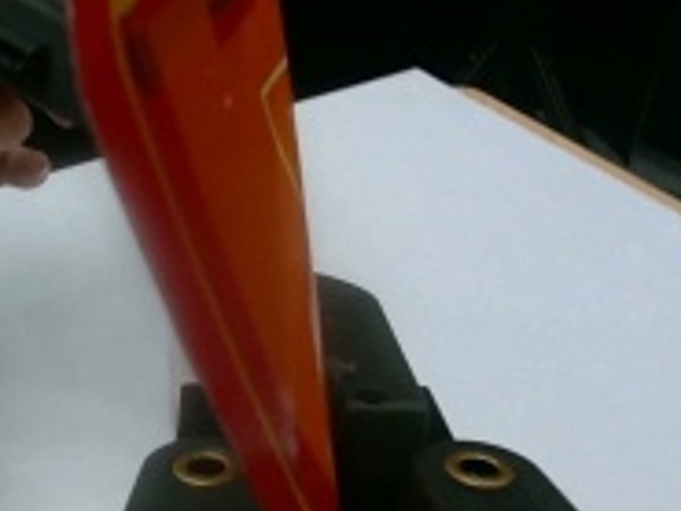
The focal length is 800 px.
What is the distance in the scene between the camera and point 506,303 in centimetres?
46.6

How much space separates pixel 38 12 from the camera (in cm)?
17.6

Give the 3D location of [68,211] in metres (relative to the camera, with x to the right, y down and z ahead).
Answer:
(-0.184, -0.030, 0.522)

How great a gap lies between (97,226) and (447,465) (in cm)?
46.8

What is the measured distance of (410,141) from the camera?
614 mm

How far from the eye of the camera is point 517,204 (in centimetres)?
54.8

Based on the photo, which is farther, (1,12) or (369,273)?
(369,273)

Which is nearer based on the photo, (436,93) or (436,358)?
(436,358)

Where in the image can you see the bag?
[193,101]

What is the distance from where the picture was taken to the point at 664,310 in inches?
18.36

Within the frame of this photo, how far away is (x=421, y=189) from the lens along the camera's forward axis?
0.558 m

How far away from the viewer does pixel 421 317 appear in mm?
451

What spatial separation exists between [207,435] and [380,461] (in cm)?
1.8

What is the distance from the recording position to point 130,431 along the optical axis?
0.373 m

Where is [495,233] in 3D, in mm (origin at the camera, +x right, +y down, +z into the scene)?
(94, -13, 521)

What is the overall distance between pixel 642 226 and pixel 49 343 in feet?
1.204

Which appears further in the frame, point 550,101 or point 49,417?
point 550,101

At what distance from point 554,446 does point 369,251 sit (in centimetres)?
16.8
